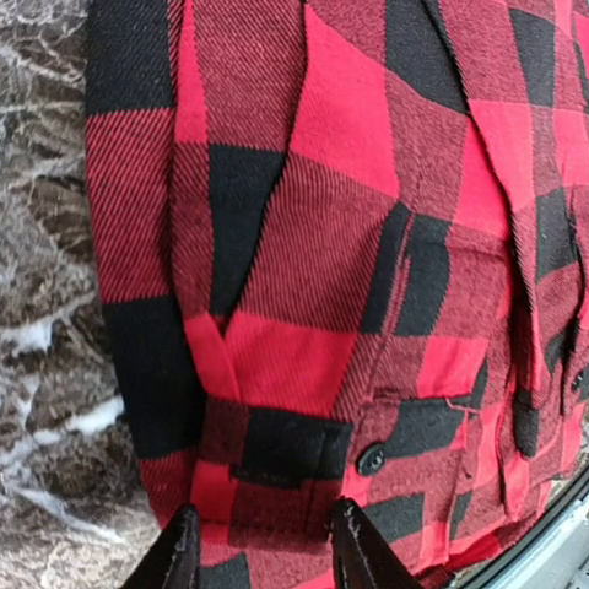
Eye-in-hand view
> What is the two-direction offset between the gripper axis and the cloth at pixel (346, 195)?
0.7 inches right and 2.7 inches up.
